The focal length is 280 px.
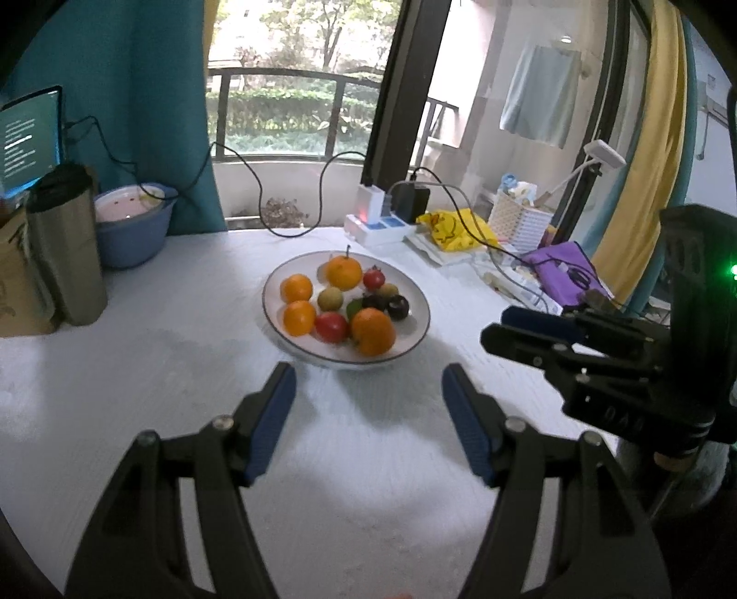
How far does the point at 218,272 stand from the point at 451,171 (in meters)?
2.139

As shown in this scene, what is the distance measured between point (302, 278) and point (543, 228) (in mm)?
482

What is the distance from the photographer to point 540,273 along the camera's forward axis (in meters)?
0.425

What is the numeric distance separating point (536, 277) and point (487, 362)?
0.242m

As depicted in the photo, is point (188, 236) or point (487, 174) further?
point (487, 174)

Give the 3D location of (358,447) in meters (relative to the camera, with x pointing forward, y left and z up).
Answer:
(0.197, 0.006, -0.117)

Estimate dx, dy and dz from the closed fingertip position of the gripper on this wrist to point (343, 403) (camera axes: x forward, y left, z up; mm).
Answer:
(95, 19, -56)

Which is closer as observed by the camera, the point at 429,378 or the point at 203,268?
the point at 429,378

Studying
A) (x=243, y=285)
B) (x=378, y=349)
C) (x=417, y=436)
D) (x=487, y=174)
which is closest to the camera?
(x=417, y=436)

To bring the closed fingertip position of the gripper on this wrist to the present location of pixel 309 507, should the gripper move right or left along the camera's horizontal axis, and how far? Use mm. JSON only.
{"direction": "left", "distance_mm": 39}

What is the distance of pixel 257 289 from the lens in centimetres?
31.4

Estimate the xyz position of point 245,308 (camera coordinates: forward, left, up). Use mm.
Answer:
(285, 130, -13)

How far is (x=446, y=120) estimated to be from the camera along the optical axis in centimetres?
185.6

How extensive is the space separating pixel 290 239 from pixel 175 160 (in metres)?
0.219

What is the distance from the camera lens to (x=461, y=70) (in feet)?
5.360

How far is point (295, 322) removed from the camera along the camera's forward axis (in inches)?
9.87

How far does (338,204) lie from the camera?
193.4cm

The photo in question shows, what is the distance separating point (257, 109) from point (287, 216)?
30.06 inches

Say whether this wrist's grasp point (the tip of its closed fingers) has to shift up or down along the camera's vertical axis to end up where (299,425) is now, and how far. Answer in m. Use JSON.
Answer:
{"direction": "down", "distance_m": 0.066}

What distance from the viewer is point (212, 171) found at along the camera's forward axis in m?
0.322

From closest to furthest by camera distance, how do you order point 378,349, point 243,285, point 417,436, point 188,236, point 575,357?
point 575,357, point 417,436, point 378,349, point 243,285, point 188,236

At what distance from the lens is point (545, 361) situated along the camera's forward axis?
11.9cm

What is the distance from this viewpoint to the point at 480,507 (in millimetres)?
165

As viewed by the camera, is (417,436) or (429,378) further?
(429,378)

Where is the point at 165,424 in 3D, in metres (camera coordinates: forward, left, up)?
(0.164, 0.159, -0.101)

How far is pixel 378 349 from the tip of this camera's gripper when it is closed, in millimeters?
119

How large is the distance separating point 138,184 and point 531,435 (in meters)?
0.504
